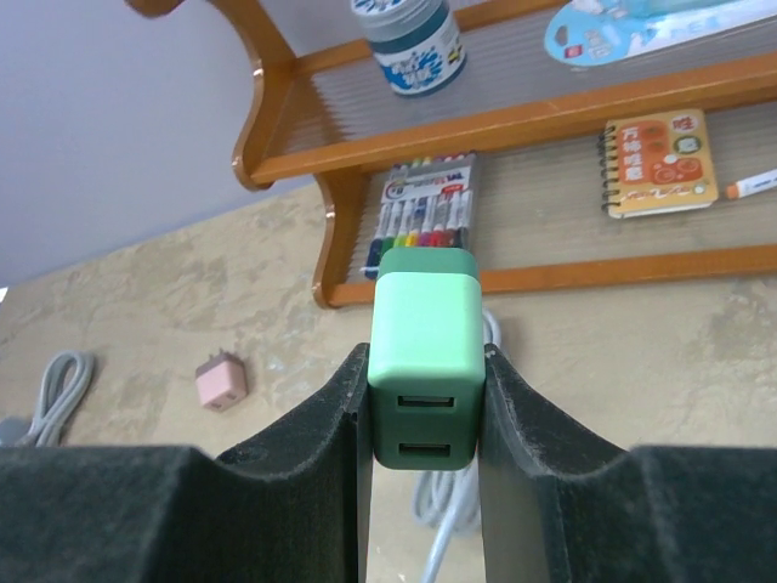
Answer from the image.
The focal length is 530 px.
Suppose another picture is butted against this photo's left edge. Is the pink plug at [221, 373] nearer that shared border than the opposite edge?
yes
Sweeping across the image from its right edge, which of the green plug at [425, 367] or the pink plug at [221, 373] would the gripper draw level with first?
the green plug
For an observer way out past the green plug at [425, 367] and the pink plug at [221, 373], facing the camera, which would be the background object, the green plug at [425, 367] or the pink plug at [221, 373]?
the green plug
